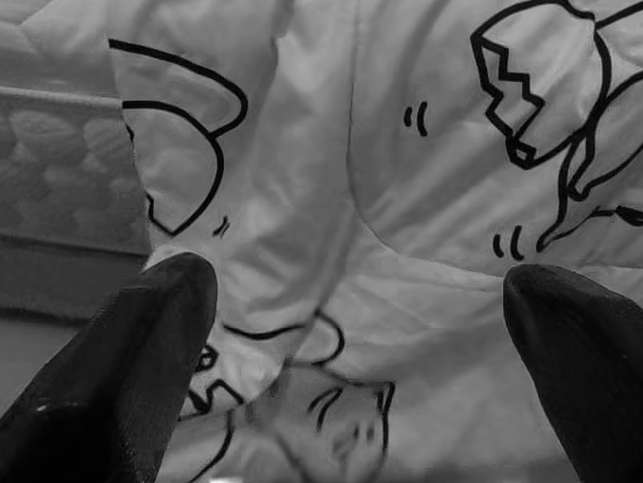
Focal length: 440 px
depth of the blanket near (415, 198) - 366 mm
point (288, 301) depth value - 379 mm
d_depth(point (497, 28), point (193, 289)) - 210 mm
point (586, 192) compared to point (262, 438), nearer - point (586, 192)
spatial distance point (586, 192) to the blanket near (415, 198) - 128 mm
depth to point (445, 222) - 364 mm
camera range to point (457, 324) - 372 mm
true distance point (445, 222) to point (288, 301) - 147 mm
